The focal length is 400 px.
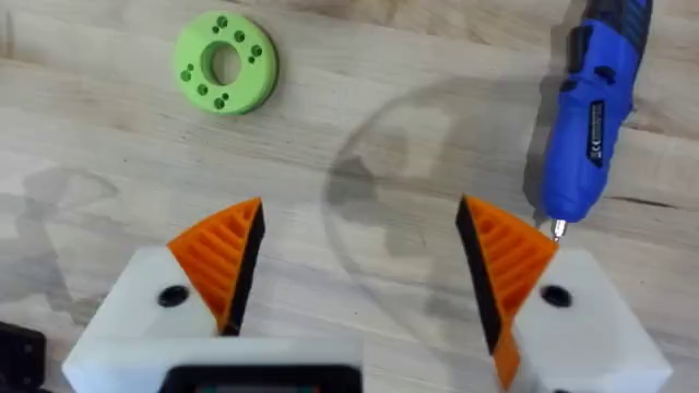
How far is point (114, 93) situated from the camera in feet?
1.262

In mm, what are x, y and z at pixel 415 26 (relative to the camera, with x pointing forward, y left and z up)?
(343, -53, 141)

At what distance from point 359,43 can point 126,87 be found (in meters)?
0.227

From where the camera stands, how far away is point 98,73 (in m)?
0.383

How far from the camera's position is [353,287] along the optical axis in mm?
389

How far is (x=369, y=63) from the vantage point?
35.2 centimetres

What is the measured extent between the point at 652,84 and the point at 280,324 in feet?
1.307

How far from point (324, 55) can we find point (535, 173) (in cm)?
21.3

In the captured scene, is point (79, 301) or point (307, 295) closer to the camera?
point (307, 295)

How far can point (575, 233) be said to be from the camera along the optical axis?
1.166 feet

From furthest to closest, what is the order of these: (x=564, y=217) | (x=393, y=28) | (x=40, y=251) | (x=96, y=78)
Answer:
(x=40, y=251), (x=96, y=78), (x=393, y=28), (x=564, y=217)

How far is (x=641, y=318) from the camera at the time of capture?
0.361 metres

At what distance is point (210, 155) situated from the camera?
1.259ft

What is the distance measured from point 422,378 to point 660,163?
29.0 cm

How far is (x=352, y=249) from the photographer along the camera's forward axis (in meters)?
0.383

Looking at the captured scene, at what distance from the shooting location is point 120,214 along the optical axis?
0.405 meters

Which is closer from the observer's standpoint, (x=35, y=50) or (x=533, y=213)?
(x=533, y=213)

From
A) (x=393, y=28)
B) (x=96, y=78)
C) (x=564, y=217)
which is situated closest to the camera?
(x=564, y=217)

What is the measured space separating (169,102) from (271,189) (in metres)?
0.127

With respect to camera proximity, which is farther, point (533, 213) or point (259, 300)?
point (259, 300)

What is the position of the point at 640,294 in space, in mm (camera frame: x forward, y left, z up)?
(358, -256, -93)

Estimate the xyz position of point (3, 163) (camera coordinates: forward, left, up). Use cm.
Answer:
(41.1, 36.1, 2.8)

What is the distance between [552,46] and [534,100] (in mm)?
46
